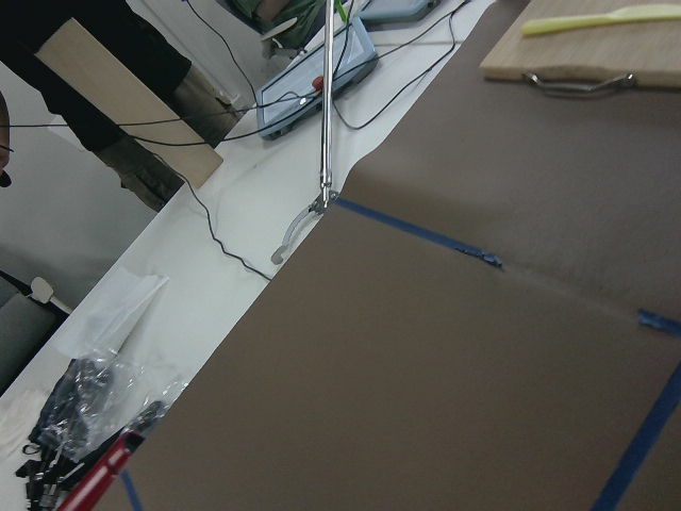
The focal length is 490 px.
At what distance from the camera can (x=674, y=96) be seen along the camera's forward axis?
1.287 feet

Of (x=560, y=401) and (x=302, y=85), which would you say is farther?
(x=302, y=85)

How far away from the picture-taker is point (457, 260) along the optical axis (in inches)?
17.47

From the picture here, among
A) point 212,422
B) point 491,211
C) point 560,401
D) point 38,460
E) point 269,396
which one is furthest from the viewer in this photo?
point 38,460

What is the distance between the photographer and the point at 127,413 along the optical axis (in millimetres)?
768

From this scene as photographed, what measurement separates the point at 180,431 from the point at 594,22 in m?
0.604

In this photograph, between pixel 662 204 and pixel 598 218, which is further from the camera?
pixel 598 218

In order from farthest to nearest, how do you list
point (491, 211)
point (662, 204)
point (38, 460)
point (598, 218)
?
point (38, 460) > point (491, 211) > point (598, 218) > point (662, 204)

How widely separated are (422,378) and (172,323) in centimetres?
60.0

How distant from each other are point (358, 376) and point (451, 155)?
24.3cm

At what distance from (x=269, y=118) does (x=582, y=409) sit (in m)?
0.855

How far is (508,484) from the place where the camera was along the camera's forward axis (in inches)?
12.97

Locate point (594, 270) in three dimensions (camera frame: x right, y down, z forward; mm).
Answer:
(186, 9, 363)

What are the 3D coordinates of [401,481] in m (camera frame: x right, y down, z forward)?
(0.046, 0.169, 0.375)

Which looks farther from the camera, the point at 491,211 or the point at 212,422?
the point at 212,422

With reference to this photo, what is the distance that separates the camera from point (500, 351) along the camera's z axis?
1.237ft

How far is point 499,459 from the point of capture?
0.340 m

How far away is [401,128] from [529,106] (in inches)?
5.97

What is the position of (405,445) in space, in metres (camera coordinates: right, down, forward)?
(0.051, 0.146, 0.387)

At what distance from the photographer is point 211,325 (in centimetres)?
81.5

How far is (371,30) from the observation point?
3.187 feet

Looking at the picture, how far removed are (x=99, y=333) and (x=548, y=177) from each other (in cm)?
77.9

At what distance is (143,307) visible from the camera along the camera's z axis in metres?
0.906
